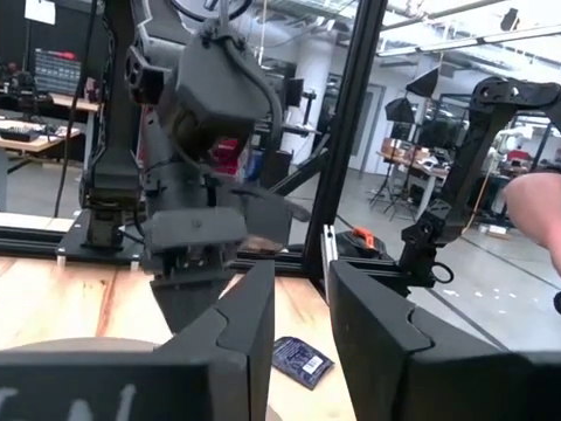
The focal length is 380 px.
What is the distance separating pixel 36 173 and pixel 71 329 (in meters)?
3.606

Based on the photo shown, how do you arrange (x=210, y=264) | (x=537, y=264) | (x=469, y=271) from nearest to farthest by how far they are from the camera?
(x=210, y=264) < (x=469, y=271) < (x=537, y=264)

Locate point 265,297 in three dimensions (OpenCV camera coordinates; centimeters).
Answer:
(-0.3, 1.9, 8.1)

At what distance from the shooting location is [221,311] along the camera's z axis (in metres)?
0.074

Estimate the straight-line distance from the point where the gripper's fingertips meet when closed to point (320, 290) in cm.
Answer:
57.0

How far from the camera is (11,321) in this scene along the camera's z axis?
1.358ft

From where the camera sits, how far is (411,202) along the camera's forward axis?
4.783m

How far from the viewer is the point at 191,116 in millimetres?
239

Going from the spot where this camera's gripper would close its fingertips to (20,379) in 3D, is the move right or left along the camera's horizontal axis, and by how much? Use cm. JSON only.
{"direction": "left", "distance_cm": 3.1}

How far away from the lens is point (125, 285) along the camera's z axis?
538mm

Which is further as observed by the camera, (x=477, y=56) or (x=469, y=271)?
(x=477, y=56)

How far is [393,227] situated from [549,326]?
1.495 m

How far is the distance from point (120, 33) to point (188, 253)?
37.6 centimetres

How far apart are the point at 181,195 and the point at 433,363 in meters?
0.231

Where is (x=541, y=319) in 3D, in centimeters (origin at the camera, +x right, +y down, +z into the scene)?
(200.7, 84.1, 294.4)

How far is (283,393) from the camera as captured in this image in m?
0.401

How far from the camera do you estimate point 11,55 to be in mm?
3556

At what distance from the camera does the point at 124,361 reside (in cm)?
3.4

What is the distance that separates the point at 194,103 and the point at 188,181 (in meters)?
0.061

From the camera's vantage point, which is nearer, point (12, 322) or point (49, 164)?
point (12, 322)

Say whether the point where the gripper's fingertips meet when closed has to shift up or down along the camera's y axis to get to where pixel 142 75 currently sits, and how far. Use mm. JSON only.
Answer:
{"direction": "up", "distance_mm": 118}

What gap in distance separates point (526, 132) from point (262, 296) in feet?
18.806

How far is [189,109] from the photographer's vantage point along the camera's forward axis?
9.10 inches

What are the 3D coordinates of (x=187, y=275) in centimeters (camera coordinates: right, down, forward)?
(-6.2, 4.3, 25.0)

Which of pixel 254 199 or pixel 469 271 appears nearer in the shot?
pixel 254 199

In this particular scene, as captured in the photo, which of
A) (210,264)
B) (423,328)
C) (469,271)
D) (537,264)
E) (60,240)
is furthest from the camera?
(537,264)

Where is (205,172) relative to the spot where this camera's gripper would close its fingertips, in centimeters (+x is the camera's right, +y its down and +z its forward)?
(-6.1, -4.7, 16.2)
